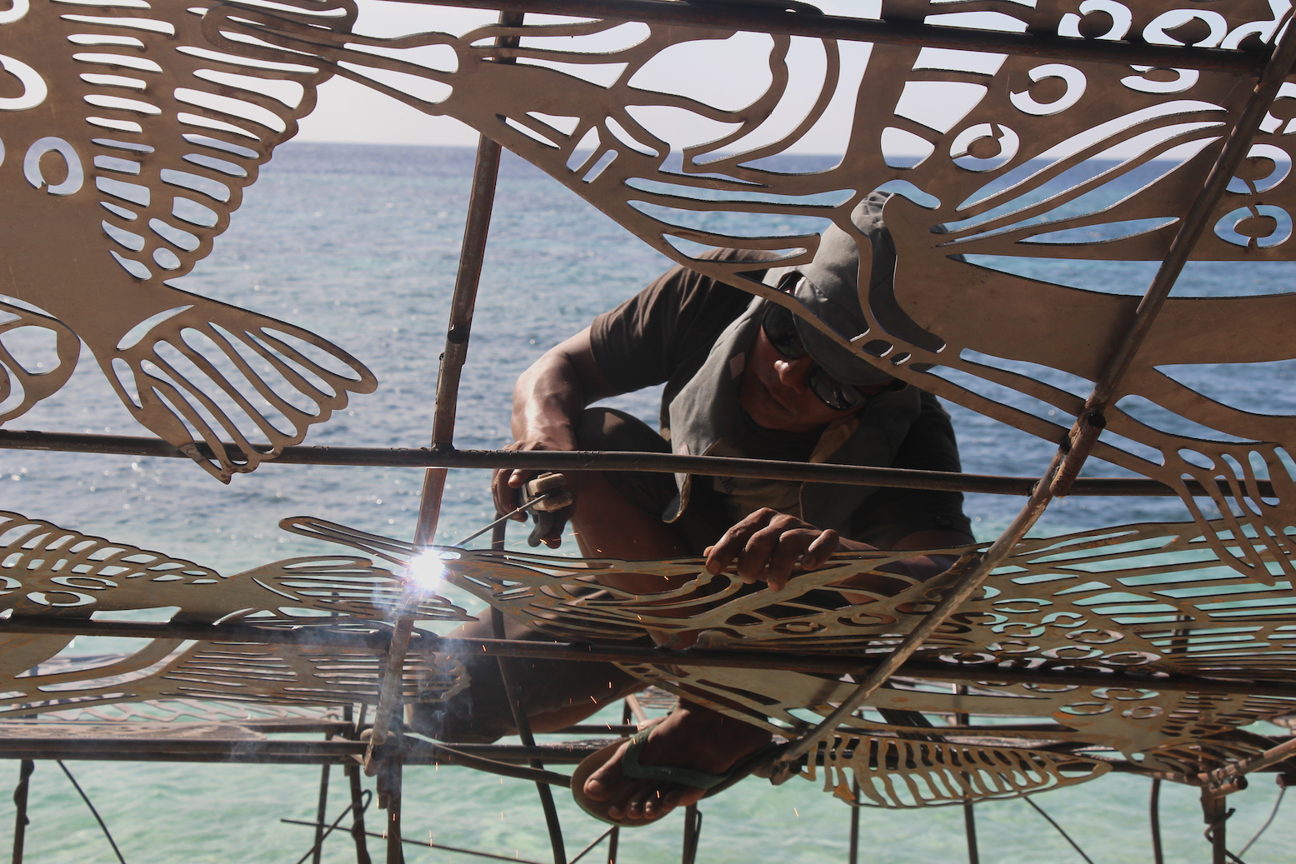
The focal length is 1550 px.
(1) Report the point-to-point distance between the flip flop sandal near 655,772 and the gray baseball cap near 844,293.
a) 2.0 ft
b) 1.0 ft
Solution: a
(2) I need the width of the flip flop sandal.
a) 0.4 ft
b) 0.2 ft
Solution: a
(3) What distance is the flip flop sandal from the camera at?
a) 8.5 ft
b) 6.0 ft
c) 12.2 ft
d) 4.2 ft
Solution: b
